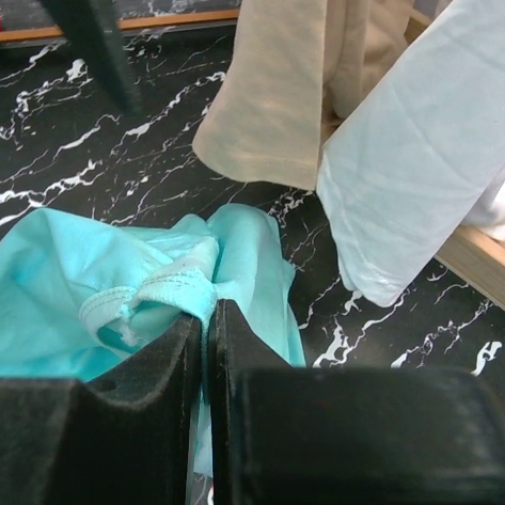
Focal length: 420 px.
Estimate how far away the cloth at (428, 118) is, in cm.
18.0
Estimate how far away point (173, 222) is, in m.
0.433
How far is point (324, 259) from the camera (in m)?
0.426
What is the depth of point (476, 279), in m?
0.411
